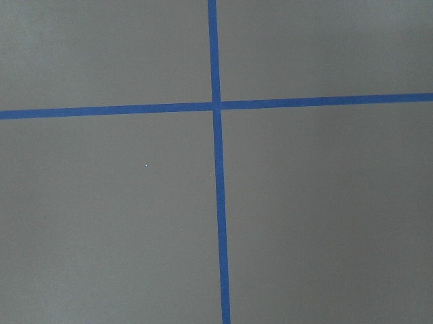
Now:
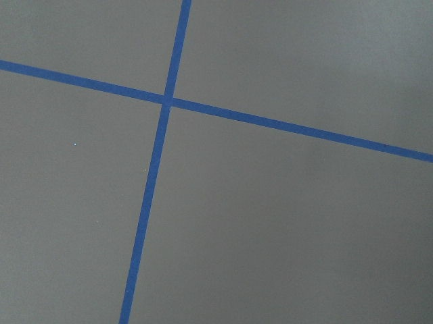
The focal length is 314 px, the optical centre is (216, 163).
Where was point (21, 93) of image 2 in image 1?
[91, 132]
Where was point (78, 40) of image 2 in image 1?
[127, 74]
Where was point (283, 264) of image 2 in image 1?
[363, 233]
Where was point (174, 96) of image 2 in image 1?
[222, 100]
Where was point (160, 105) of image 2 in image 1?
[211, 112]
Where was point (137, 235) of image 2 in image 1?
[219, 234]
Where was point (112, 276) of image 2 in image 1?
[206, 276]
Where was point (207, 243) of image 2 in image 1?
[285, 228]
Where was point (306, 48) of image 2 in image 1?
[334, 21]
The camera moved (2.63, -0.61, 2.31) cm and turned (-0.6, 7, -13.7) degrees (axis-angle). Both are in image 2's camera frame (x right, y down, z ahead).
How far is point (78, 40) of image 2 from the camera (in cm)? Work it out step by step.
In image 1: (127, 74)
Lens distortion: small
With the camera's turn undone = (127, 74) rotated by (0.6, -7, 13.7) degrees = (109, 43)
Disparity in x = 109 - 78 = 31 px
Pixels from centre = 109 - 216 = -107 px
Depth = (focal length * move right - pixels from centre * move ahead) / disparity = (314 * 2.63 - (-107) * 2.31) / 31 = (825.82 - (-247.17)) / 31 = 1072.99 / 31 = 34.6 cm
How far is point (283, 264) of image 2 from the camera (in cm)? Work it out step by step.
In image 1: (363, 233)
Lens distortion: small
With the camera's turn undone = (363, 233) rotated by (0.6, -7, 13.7) degrees = (300, 253)
Disparity in x = 300 - 283 = 17 px
Pixels from centre = 300 - 216 = 84 px
Depth = (focal length * move right - pixels from centre * move ahead) / disparity = (314 * 2.63 - 84 * 2.31) / 17 = (825.82 - 194.04) / 17 = 631.78 / 17 = 37.2 cm
